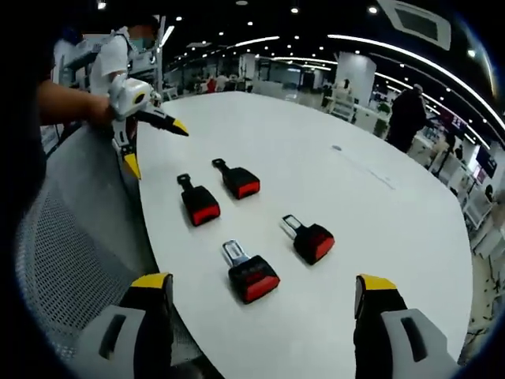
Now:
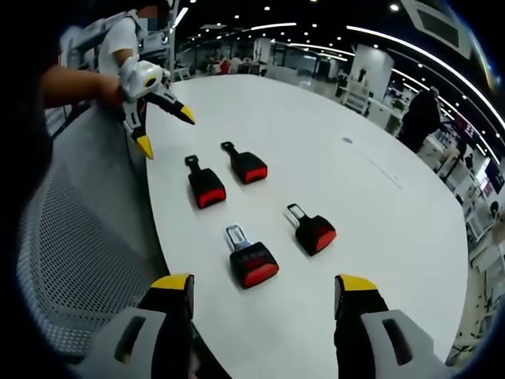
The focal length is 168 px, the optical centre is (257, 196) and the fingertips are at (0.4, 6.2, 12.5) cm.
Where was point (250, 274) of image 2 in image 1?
[250, 288]
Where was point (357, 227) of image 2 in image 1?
[354, 232]
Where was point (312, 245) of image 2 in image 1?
[312, 254]
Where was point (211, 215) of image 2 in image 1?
[206, 232]
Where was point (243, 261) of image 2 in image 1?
[242, 275]
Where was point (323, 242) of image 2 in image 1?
[322, 250]
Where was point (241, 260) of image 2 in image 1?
[240, 275]
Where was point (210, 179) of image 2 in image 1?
[203, 196]
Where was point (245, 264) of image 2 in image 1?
[245, 279]
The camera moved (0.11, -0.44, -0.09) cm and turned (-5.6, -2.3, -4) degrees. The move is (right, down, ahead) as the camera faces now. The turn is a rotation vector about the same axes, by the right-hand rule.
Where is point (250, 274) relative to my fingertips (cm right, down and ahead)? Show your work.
In image 1: (250, 288)
Lens distortion: too large to triangulate
Depth by eye ~ 18.5 cm
Right of the camera ~ -0.8 cm
Down from the camera ~ 9.3 cm
Offset = (right, down, depth) - fingertips = (-0.8, 9.3, 18.5) - (0.4, 6.2, 12.5) = (-1.2, 3.1, 6.0) cm
Would the fingertips close on that exact spot? no
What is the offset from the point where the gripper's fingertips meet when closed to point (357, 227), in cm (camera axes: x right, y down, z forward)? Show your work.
In image 1: (354, 232)
Lens distortion: too large to triangulate
Depth by eye ~ 27.7 cm
Right of the camera ~ 19.3 cm
Down from the camera ~ 5.8 cm
Offset = (right, down, depth) - fingertips = (19.3, 5.8, 27.7) - (0.4, 6.2, 12.5) = (18.9, -0.4, 15.2) cm
Would the fingertips close on that exact spot? no
